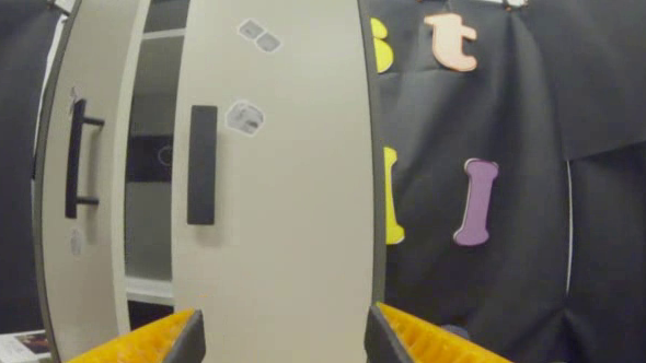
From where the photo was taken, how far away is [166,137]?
28.77 inches

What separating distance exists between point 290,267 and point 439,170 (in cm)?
71.1

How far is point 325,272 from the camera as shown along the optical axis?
0.429m

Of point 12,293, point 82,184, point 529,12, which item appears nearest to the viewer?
point 82,184

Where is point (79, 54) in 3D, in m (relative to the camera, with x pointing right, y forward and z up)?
(-0.380, 0.424, 0.232)

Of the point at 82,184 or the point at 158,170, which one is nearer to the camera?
the point at 82,184

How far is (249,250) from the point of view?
402 millimetres

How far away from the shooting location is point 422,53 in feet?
3.335

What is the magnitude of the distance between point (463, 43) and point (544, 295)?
0.961m

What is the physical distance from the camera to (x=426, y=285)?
1007mm

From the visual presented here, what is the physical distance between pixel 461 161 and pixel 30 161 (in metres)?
1.328

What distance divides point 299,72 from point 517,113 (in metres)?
0.846

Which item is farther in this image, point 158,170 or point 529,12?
point 529,12

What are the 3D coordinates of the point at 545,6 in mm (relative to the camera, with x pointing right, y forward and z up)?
(762, 845, 635)

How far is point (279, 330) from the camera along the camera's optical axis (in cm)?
40.4

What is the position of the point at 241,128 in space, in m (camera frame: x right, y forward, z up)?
(-0.098, 0.411, 0.073)

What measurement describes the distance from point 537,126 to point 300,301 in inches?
37.50

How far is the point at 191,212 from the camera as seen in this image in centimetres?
37.4

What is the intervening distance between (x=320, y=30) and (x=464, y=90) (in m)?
0.698

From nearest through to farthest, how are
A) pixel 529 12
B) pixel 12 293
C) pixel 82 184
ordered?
1. pixel 82 184
2. pixel 12 293
3. pixel 529 12

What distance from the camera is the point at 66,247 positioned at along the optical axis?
0.385 metres

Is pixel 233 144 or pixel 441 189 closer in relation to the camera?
pixel 233 144

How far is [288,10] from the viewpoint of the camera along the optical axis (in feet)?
1.448
